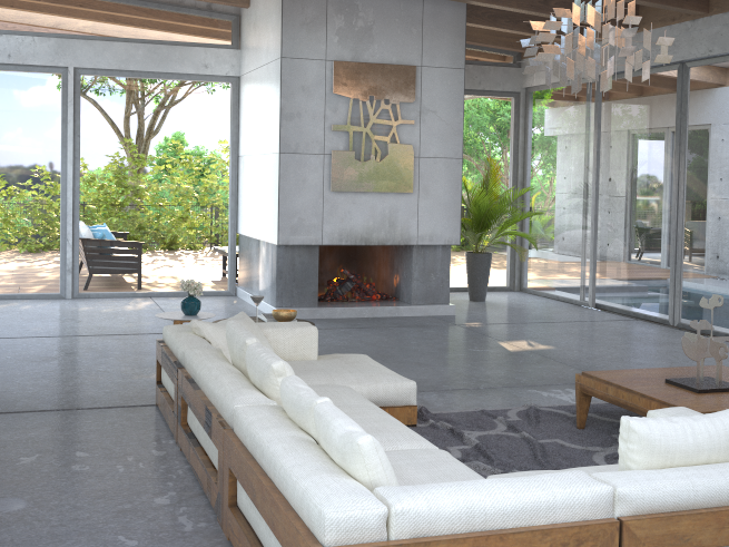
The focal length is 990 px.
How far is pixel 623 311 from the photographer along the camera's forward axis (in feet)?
36.7

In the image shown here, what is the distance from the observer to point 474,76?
42.3 ft

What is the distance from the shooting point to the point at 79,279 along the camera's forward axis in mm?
11615

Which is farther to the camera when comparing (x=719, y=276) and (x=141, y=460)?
(x=719, y=276)

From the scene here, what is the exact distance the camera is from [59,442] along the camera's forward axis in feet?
17.7

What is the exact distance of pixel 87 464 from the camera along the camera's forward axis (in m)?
5.01

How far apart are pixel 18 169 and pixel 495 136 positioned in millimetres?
6052

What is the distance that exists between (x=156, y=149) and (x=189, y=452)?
24.1 ft

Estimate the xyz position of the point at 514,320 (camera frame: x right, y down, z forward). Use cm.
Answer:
(160, 49, 1053)

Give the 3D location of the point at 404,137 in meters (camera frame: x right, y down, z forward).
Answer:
(0.43, -1.45, 10.45)

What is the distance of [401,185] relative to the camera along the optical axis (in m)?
10.5

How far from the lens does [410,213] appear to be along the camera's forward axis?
1055 centimetres

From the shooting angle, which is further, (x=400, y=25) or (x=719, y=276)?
(x=400, y=25)

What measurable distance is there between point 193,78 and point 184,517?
27.3ft

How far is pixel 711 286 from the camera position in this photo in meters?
9.74

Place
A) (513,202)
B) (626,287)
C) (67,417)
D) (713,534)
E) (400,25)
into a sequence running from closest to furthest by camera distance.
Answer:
(713,534), (67,417), (400,25), (626,287), (513,202)

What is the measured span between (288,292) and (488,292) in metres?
3.71

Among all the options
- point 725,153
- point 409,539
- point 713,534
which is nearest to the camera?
point 409,539

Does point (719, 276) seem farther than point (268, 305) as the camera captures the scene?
No

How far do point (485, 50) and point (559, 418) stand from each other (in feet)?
25.6

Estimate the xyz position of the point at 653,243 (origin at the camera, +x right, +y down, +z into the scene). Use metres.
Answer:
(3.12, -0.33, 10.63)

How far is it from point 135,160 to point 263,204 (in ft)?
6.42

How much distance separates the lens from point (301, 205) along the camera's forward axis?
10.2 metres
